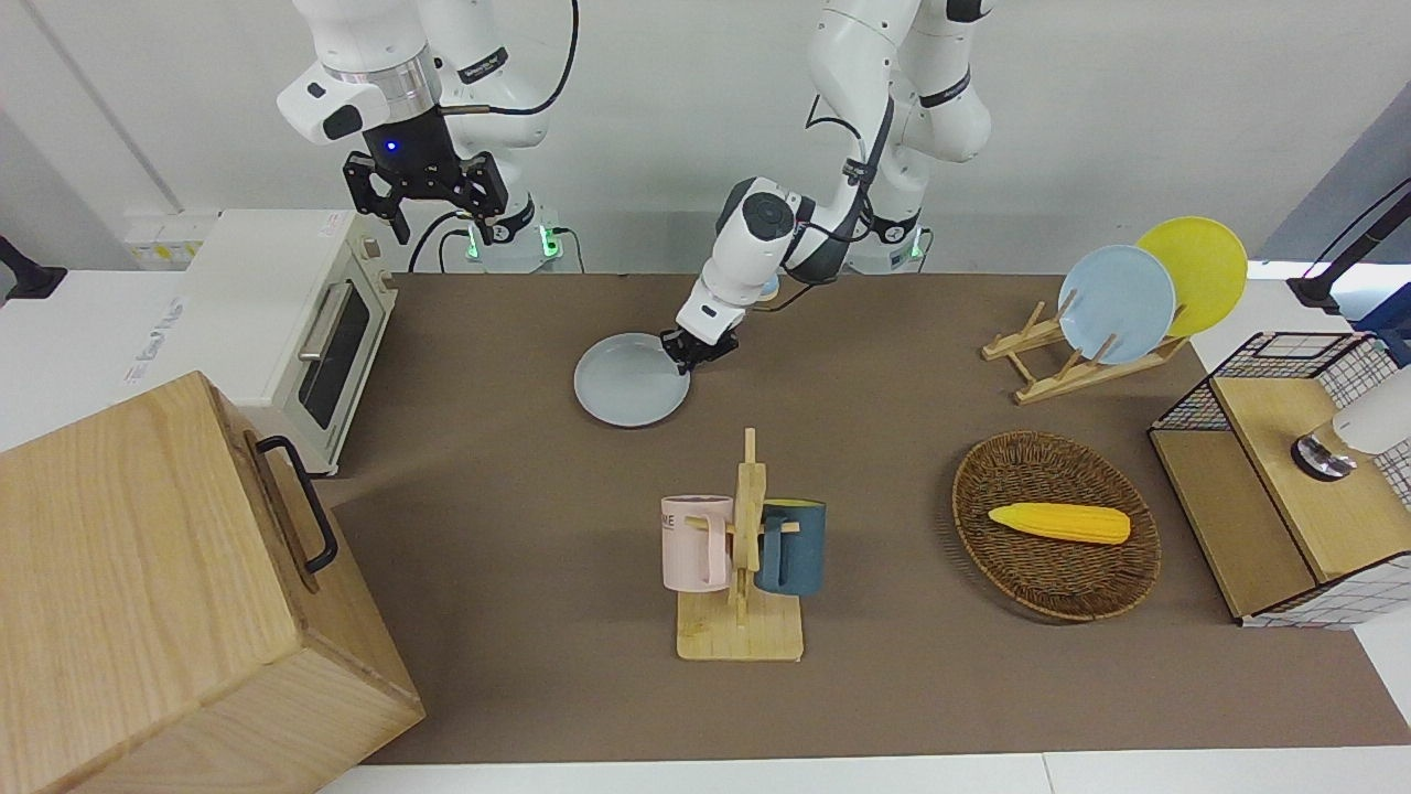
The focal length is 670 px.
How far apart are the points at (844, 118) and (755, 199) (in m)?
0.17
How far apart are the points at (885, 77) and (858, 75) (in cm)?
4.0
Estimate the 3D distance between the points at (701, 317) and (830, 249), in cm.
19.6
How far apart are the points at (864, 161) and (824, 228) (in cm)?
9.9
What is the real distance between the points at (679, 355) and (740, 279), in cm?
22.3
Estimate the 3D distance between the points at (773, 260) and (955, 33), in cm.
48.3
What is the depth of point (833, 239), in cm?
91.1
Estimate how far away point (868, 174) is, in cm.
89.2
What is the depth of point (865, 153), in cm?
88.2
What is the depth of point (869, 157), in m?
0.88
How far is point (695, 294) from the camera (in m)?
0.93
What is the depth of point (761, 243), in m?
0.83
